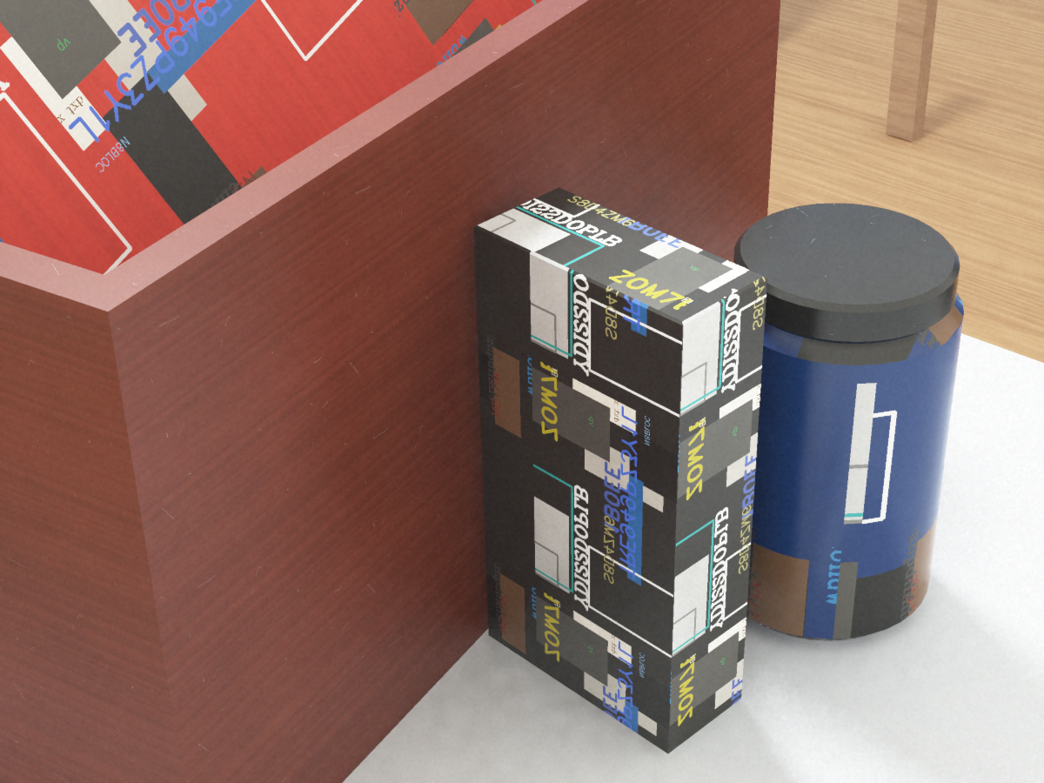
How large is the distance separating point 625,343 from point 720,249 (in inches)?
9.28

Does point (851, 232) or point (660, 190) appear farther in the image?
point (660, 190)

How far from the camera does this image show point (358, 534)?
58.6cm

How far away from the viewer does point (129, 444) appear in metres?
0.473

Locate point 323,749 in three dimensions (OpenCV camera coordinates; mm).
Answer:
(-65, 117, 604)

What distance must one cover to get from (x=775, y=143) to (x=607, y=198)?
2051mm

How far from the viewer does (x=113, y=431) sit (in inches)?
18.66

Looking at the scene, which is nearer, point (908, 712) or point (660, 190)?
point (908, 712)

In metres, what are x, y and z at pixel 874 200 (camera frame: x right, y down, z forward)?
(0.482, -0.261, 2.520)

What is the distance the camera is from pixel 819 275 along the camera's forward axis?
2.023 ft

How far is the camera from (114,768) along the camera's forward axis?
555 millimetres

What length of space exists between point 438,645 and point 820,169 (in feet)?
6.692

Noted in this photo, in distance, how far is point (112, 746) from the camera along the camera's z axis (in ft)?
1.804

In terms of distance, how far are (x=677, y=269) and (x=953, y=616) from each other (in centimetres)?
20.8

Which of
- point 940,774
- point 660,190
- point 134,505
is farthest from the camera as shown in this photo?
point 660,190

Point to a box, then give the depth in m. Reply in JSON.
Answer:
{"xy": [619, 458], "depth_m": 0.584}

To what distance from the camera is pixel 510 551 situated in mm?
650

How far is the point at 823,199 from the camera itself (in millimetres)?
2525
